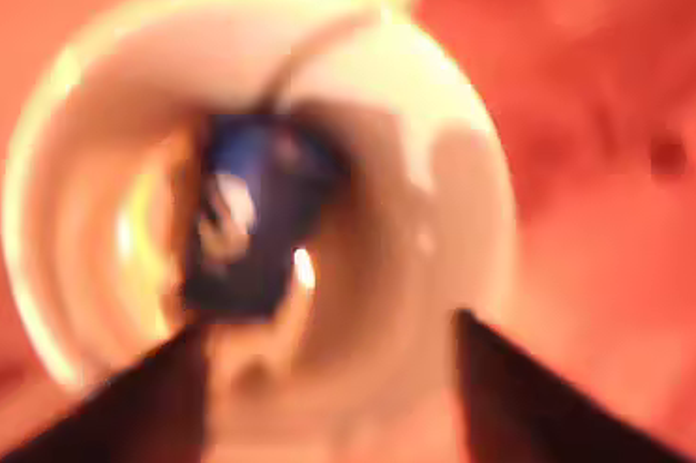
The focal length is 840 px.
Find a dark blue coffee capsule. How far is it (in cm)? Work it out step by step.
Pixel: (272, 173)
Endpoints: (243, 320), (283, 118)
Span in pixels = sqrt((283 - 243)^2 + (320 - 118)^2) = 206 px
True span ≈ 4.6 cm
Distance = focal length * true span / span in pixels = 840 * 4.6 / 206 = 18.8 cm
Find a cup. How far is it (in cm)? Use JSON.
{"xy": [413, 246], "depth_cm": 16.5}
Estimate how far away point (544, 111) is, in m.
0.236
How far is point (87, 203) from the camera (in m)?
0.149
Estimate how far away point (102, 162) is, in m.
0.157
